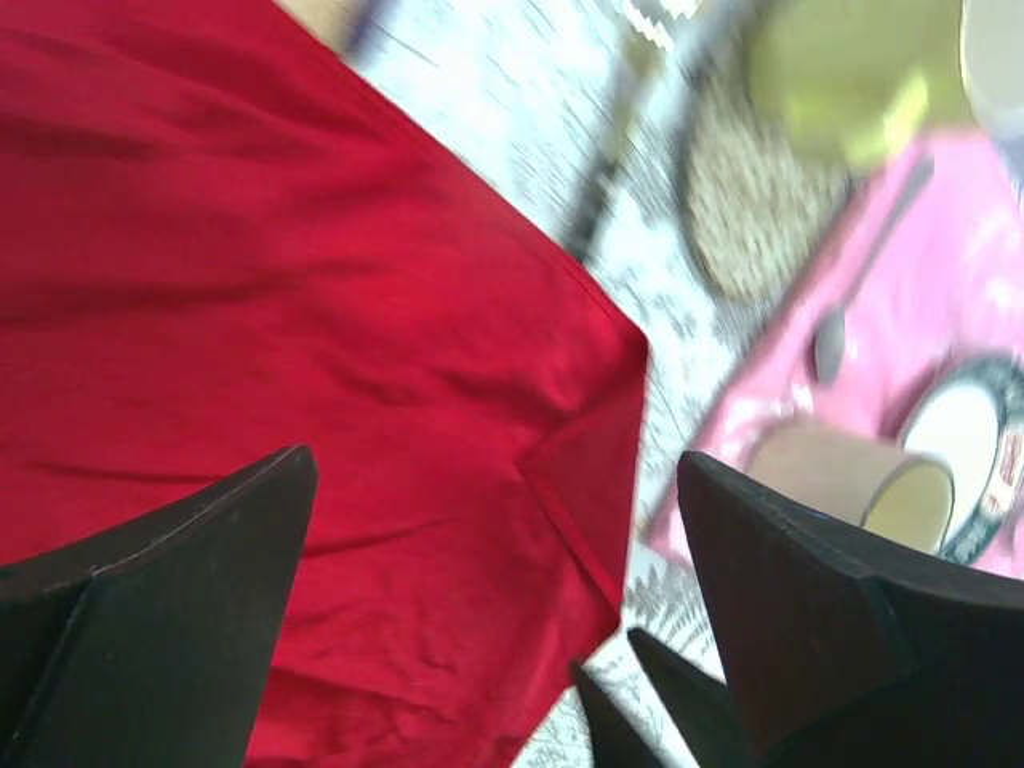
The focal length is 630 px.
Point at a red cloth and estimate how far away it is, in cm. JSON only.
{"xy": [250, 264], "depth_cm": 24.6}
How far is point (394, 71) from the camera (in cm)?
25.2
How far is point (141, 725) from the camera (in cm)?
8.0
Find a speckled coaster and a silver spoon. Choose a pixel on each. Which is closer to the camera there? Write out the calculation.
Speckled coaster: at (759, 204), depth ≈ 34.7 cm
Silver spoon: at (829, 335), depth ≈ 39.5 cm
Compare the depths: 34.7 < 39.5
Closer: speckled coaster
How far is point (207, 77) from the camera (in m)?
0.22
